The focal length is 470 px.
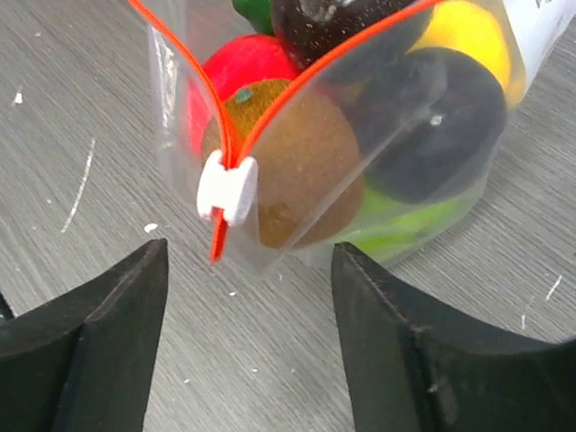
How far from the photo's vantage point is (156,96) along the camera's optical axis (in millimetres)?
360

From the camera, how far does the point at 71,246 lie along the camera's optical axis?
1.117ft

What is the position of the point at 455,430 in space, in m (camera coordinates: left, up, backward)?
(-0.022, -0.028, -0.065)

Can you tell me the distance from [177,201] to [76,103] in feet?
0.449

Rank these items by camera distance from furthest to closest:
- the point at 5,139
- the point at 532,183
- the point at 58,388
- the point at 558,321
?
the point at 5,139 > the point at 532,183 > the point at 558,321 > the point at 58,388

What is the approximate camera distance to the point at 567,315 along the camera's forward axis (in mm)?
274

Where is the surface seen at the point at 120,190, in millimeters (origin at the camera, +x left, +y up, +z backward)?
(127, 20, -348)

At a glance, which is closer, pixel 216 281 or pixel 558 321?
pixel 558 321

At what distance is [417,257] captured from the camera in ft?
0.975

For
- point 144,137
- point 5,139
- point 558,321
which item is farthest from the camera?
point 5,139

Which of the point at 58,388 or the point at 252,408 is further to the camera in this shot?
the point at 252,408

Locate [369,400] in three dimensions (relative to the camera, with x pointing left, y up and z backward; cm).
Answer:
(-1.8, -4.0, -10.7)

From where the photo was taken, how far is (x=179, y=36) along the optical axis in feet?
1.264

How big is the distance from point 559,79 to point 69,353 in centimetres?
34.5

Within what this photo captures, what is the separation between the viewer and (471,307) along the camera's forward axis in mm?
283

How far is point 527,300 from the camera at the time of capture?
11.01 inches

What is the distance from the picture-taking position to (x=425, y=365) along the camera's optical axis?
0.234 ft

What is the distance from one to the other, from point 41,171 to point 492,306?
341mm

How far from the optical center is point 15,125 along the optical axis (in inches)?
15.24

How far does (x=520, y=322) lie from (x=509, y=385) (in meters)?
0.253

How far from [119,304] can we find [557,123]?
1.008 feet

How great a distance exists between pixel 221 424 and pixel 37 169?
0.804ft

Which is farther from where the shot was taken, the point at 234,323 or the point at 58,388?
the point at 234,323
